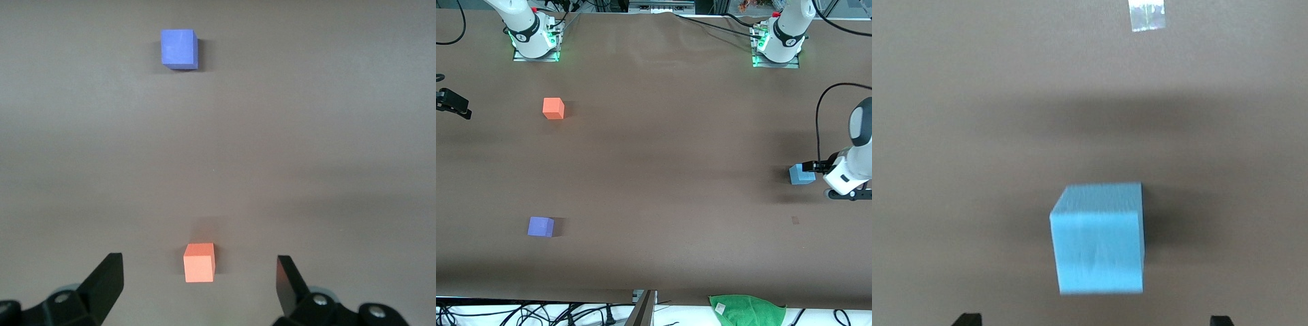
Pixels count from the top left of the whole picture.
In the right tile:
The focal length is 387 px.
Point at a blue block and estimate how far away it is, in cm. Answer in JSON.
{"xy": [1097, 238], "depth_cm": 26.3}
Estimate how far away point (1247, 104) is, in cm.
28.7
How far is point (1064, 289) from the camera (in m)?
0.278
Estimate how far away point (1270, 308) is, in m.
0.348
